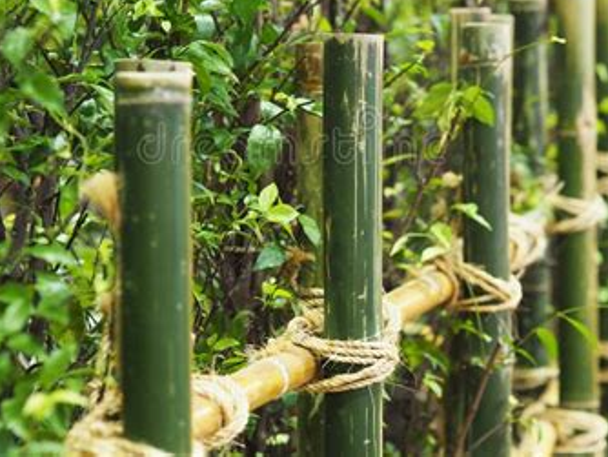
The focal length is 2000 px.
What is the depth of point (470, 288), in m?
2.164
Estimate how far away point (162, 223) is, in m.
1.551
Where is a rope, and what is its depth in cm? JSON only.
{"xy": [348, 352], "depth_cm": 183.8}
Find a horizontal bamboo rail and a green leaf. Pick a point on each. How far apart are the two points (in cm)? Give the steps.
Horizontal bamboo rail: pixel (304, 363), depth ≈ 182.7 cm
Green leaf: pixel (263, 148), depth ≈ 182.6 cm
Gap in the image plane ≈ 20.0 cm
Depth gap = 182.7 − 182.6 = 0.1 cm
Straight-line distance = √(gap in the image plane² + depth gap²) = √(20.0² + 0.1²) = 20.0 cm
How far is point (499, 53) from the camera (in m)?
2.141
